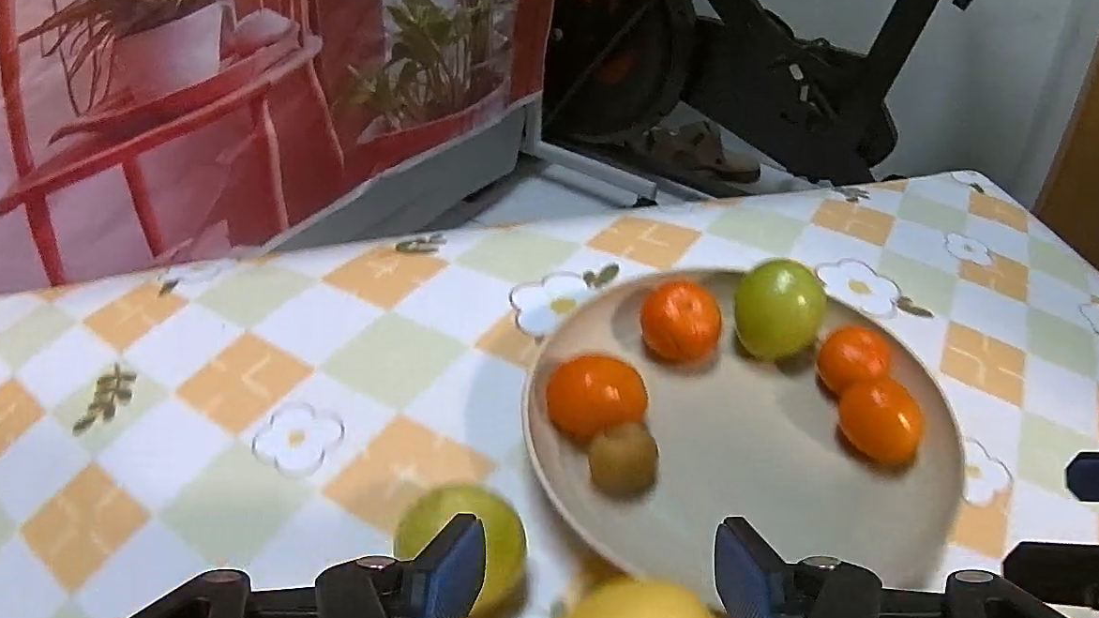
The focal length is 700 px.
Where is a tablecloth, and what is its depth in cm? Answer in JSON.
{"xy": [143, 389], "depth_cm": 31.4}
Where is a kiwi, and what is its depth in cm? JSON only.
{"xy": [623, 457], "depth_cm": 28.1}
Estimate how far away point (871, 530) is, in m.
0.281
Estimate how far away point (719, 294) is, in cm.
36.8
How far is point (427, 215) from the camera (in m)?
1.189
